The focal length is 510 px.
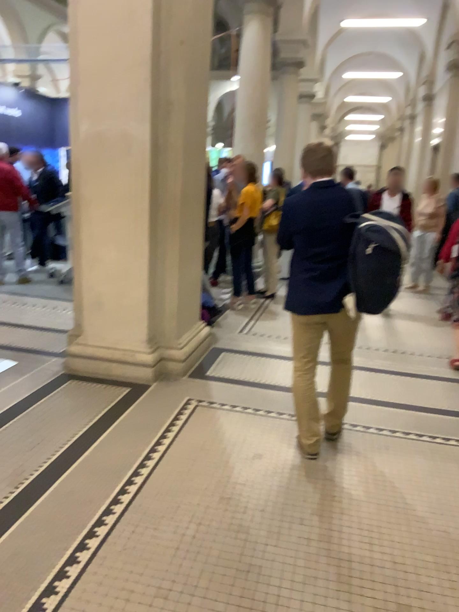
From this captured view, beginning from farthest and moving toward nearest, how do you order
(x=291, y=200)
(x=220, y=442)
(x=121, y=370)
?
(x=121, y=370) > (x=220, y=442) > (x=291, y=200)

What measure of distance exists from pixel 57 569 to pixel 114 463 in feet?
2.47

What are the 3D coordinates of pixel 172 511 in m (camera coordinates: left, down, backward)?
(0.27, 0.95, -2.35)

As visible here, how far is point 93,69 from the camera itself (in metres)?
3.50

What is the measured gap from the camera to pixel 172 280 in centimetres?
388

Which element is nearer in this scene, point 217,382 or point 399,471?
point 399,471

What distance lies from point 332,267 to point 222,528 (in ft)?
4.47

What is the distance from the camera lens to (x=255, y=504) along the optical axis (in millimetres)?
2439

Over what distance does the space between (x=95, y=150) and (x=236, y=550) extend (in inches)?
108

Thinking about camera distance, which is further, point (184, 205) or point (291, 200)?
point (184, 205)

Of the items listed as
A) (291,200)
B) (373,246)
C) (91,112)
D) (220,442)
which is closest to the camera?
(373,246)

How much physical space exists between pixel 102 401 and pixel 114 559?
4.94 ft

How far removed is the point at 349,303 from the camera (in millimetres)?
2629

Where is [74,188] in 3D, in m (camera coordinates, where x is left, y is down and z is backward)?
(1.14, -0.84, -3.75)

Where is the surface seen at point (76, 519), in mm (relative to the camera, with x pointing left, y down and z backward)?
(680, 947, -2268)

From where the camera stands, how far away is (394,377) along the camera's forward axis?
4168 millimetres

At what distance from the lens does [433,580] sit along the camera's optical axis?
2031mm

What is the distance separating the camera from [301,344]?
2.77 m

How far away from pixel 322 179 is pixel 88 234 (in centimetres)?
188

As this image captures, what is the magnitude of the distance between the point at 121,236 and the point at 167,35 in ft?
4.59

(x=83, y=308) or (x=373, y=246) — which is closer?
(x=373, y=246)

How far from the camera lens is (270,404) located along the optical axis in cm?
356

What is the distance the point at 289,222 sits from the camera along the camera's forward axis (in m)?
2.69
